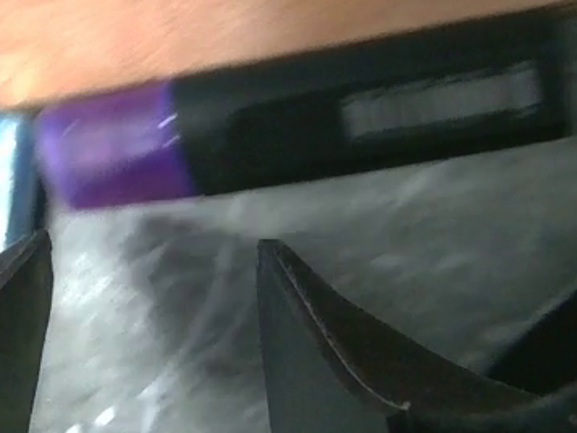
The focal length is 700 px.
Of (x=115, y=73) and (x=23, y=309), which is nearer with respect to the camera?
(x=23, y=309)

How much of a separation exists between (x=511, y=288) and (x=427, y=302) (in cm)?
1.6

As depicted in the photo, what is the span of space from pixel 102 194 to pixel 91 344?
4.1cm

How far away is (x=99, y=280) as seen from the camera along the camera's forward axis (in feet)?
0.546

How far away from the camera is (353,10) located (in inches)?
5.41

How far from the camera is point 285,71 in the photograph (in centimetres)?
13.8

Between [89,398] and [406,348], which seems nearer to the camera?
[406,348]

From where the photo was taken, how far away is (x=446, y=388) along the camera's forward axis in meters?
0.075

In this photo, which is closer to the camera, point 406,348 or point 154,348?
point 406,348

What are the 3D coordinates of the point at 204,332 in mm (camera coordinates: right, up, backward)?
(-20, -26, -160)

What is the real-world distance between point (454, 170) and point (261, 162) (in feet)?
0.127

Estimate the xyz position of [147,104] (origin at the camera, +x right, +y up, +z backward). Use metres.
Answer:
(-0.030, 0.024, -0.144)

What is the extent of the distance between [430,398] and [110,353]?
11.1cm

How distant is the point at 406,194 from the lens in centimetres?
14.9

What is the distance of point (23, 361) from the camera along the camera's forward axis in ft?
0.378

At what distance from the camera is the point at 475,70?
0.431 feet

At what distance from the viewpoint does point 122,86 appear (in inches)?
5.90

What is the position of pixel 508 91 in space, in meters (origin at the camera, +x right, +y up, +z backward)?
(0.038, 0.023, -0.131)

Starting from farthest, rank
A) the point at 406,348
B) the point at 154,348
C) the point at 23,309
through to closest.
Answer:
the point at 154,348, the point at 23,309, the point at 406,348

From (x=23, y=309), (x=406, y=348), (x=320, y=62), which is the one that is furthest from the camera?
(x=320, y=62)

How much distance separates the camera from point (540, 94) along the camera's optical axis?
13.1cm
